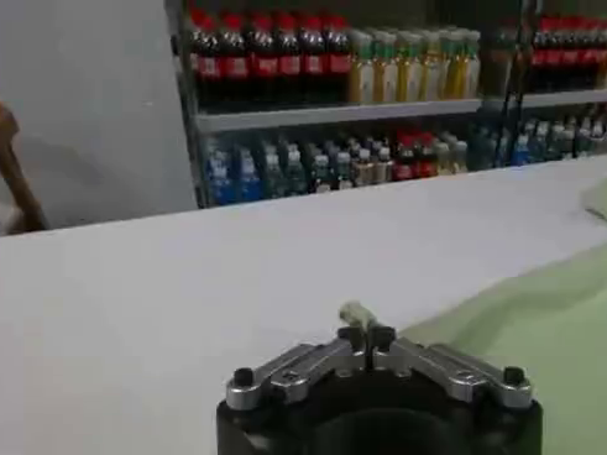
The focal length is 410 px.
> Which object, point (193,276) or point (71,146), has more distance to the camera?
Point (71,146).
> Which object, point (261,344) or point (356,158), has more distance to the camera?
Point (356,158).
> Which object, point (67,302) or point (57,126), has more distance to the camera?
Point (57,126).
